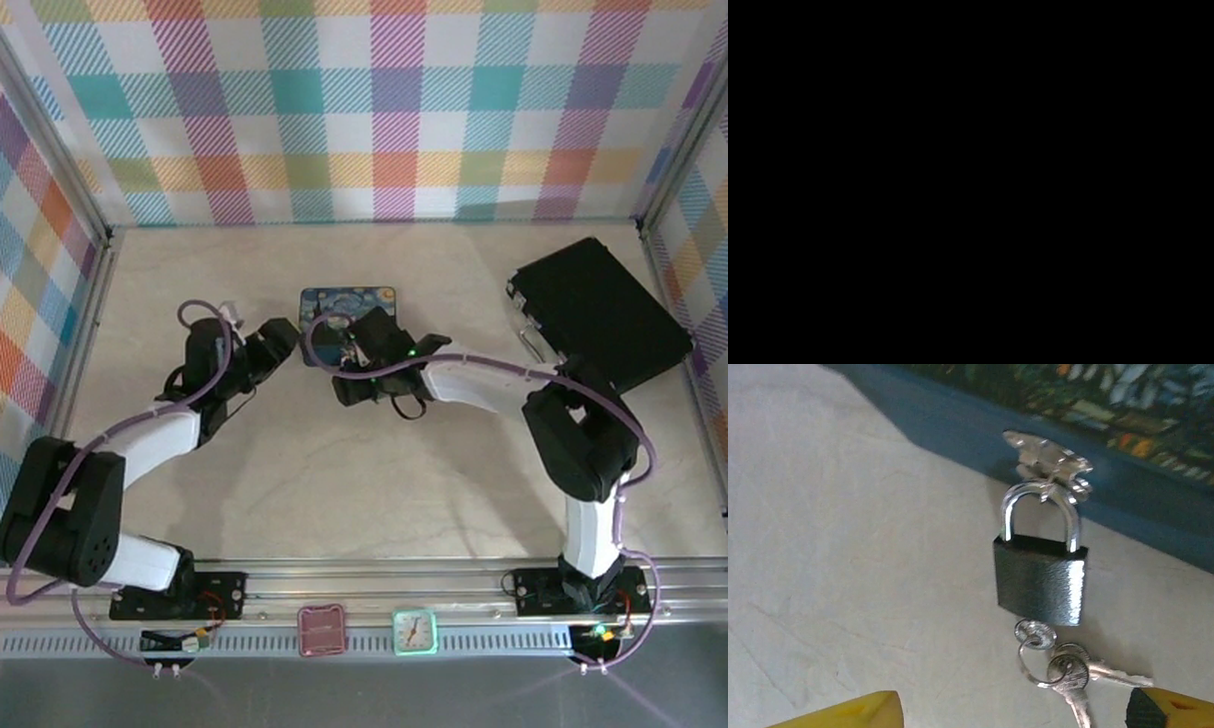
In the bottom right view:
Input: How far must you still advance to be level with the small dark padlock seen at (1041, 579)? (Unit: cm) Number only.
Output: 3.7
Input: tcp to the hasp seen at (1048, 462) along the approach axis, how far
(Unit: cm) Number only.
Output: 2.9
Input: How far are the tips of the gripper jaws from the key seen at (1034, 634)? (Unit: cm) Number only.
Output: 5.6
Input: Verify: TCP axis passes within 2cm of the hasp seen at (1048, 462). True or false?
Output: False
